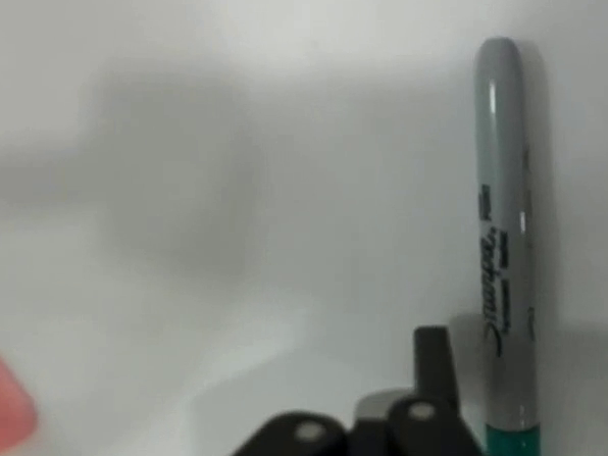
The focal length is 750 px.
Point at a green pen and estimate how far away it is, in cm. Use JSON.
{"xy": [498, 77], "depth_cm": 16.2}
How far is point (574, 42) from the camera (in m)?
0.167
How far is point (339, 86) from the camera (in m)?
0.167
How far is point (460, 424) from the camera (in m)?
0.124
